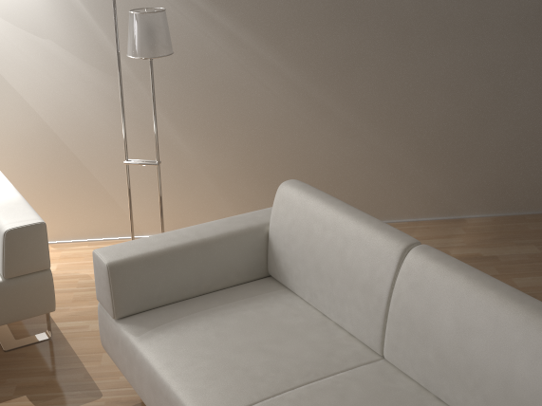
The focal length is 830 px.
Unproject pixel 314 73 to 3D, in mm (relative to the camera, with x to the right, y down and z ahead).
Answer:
(228, -674, 4296)

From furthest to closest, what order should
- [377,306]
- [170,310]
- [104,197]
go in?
1. [104,197]
2. [170,310]
3. [377,306]

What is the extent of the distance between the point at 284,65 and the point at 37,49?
127 centimetres

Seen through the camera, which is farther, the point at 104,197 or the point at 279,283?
the point at 104,197

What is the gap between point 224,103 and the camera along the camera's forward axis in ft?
14.1

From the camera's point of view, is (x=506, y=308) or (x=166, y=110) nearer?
(x=506, y=308)

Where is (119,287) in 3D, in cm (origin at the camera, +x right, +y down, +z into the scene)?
(-52, 29, 287)

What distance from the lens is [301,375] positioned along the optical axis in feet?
8.24

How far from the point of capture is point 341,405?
237cm

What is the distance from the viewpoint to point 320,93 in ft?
14.2

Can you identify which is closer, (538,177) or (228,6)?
(228,6)

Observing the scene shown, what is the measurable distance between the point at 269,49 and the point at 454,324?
7.44 ft

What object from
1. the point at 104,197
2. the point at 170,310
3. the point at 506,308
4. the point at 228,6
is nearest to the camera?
the point at 506,308

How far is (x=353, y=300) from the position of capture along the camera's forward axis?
2684mm

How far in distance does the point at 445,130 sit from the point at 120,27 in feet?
5.92

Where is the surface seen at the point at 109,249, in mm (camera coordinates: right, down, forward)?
(-569, 164, 2943)

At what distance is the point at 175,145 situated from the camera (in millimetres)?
4362

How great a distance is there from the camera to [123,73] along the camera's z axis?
4.20 meters

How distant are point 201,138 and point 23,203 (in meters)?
1.21

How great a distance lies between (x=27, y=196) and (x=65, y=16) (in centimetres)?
99

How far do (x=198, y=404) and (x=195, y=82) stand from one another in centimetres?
220

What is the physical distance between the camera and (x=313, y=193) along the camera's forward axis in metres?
2.96

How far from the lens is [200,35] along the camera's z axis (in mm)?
4169
